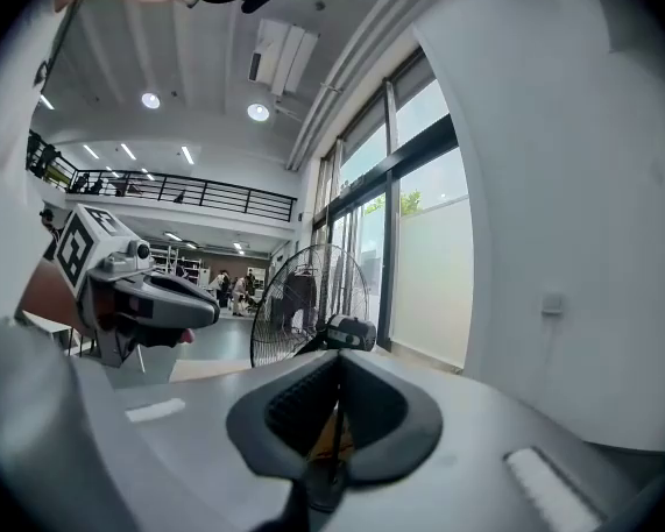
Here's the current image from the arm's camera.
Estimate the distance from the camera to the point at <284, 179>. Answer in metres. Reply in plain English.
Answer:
About 4.55 metres from the camera.
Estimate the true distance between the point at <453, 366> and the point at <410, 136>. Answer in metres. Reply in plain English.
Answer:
Roughly 2.07 metres.
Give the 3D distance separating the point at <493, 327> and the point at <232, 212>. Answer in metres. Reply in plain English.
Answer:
Around 4.99 metres.
